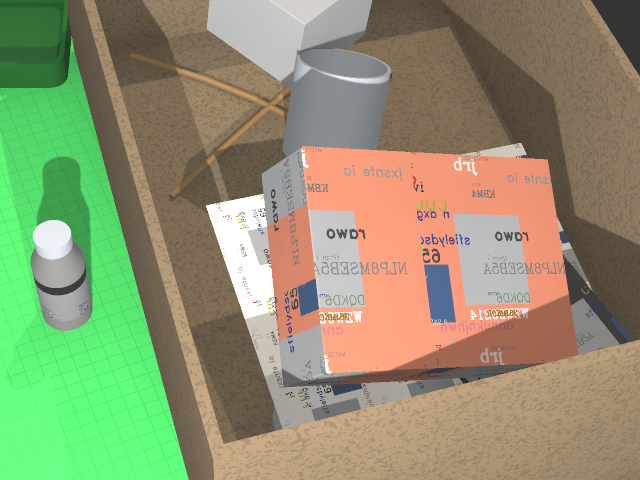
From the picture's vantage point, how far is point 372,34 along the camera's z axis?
1.29 m

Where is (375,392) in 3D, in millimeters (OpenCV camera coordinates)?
(43, 119, 959)

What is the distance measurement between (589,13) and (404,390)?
0.34 metres

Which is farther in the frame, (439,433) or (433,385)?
(433,385)

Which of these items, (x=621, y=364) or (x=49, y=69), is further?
(x=49, y=69)

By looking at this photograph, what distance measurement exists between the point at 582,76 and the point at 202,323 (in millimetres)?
385

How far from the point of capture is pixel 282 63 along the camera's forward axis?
1.06 m

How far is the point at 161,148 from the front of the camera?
3.869 feet

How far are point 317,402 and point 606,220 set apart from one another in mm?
302

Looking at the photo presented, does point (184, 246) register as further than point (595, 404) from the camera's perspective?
Yes

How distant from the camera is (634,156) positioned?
3.205 feet

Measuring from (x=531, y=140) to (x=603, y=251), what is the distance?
152 millimetres

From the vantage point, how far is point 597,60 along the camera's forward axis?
3.292ft

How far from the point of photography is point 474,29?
1248 millimetres

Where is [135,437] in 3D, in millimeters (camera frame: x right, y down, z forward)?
(-149, 159, 994)

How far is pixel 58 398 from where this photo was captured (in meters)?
1.01

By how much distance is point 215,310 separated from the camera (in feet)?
3.51

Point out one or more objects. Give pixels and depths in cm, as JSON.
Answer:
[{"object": "box", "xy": [414, 266], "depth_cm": 85.3}, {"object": "mug", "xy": [336, 100], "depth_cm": 99.6}]
